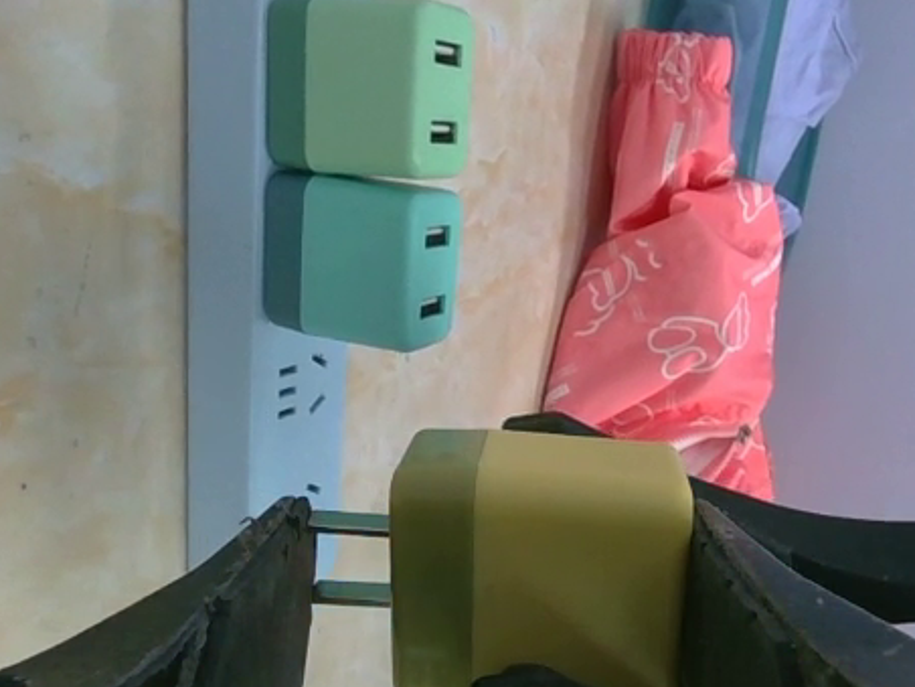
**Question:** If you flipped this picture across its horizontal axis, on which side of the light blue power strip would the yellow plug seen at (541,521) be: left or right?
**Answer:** right

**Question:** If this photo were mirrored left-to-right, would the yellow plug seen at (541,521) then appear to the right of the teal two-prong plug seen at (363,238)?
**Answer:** no

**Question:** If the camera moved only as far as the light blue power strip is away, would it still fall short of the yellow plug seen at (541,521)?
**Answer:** no

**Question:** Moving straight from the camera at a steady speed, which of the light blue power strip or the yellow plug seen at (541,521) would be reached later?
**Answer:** the light blue power strip

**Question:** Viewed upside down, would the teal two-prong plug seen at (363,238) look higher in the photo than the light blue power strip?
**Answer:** no

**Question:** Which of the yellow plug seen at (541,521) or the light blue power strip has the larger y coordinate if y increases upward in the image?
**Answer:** the light blue power strip

